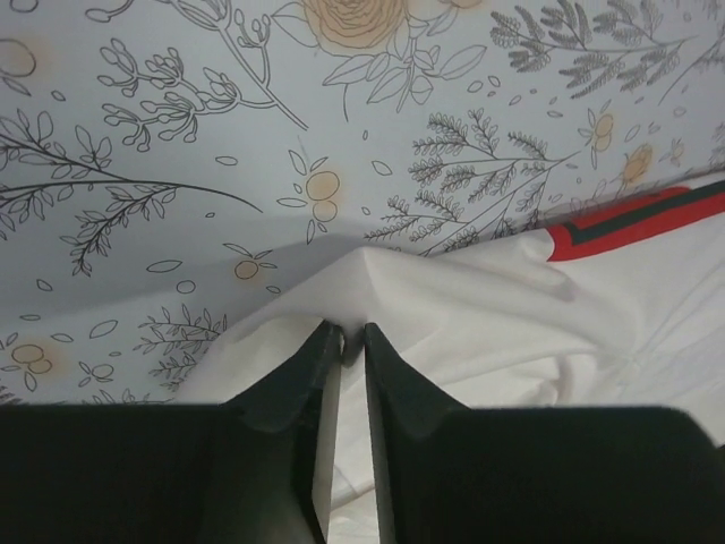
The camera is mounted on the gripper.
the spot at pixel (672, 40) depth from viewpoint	19.5 centimetres
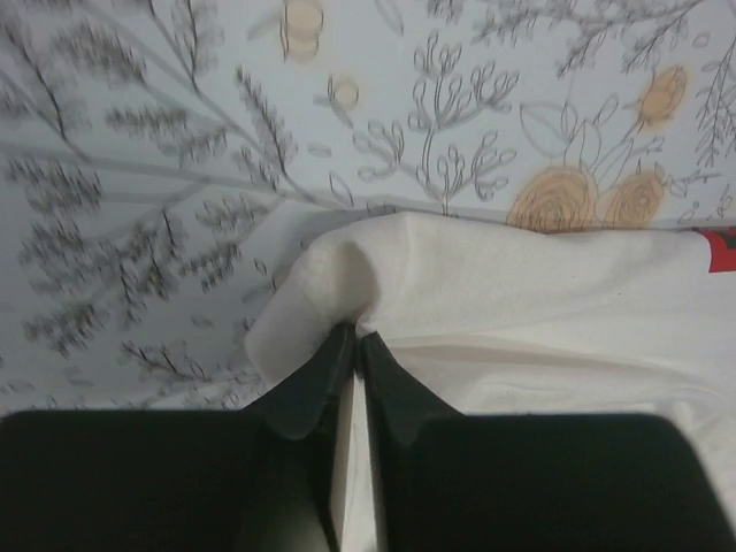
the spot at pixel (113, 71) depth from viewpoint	9.8 centimetres
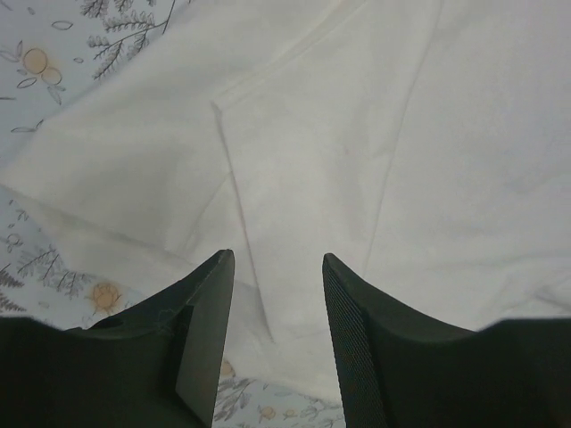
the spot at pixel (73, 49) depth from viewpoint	18.6 centimetres
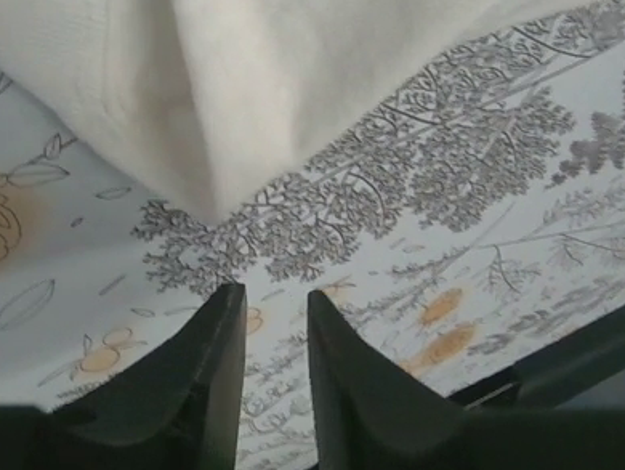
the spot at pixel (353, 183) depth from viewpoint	18.0 centimetres
